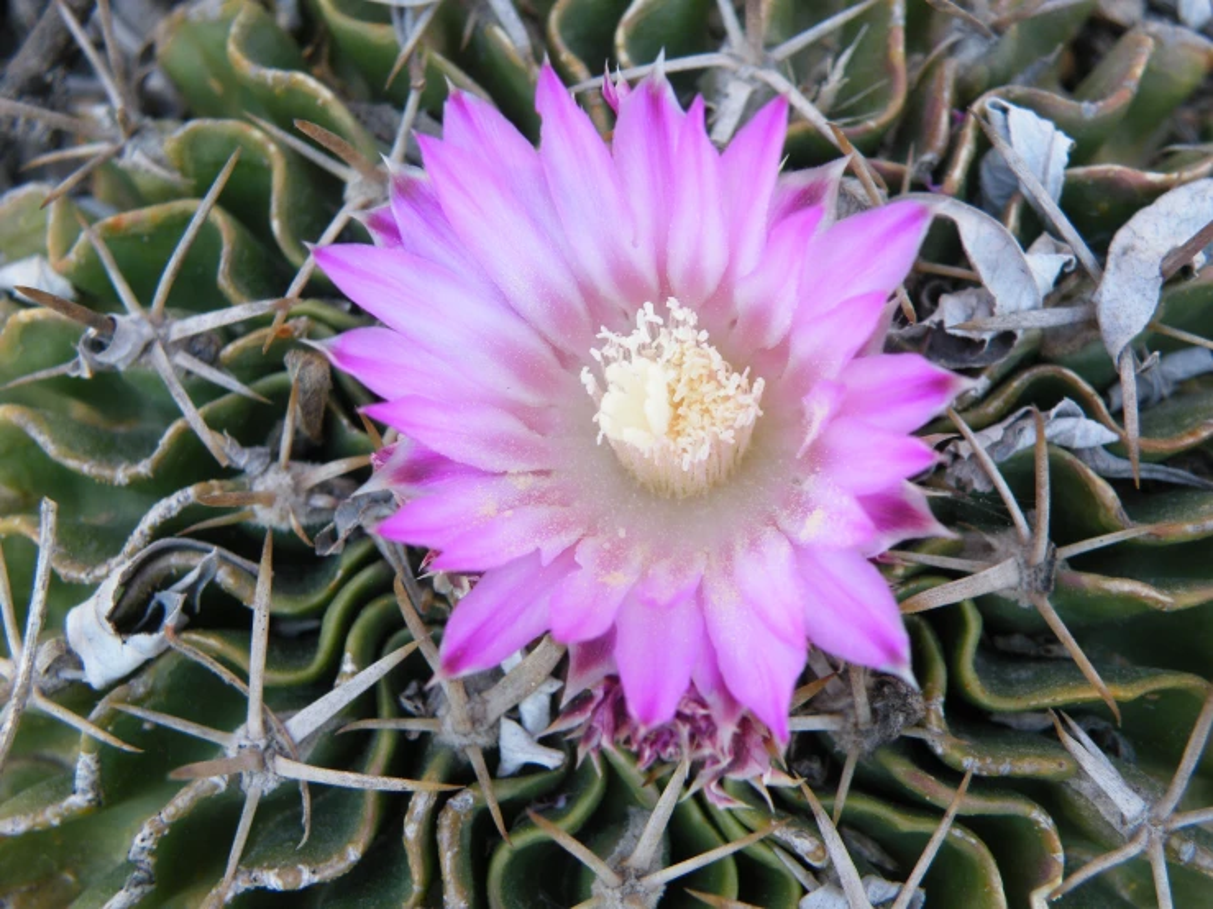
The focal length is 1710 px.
From the lens, the pink petal near <591, 199> is about 7.0 cm away.
From the look of it, the flower center near <672, 402> is 7.3 cm from the camera.
The camera is separated from the surface at <270, 417> by 8.1 cm.
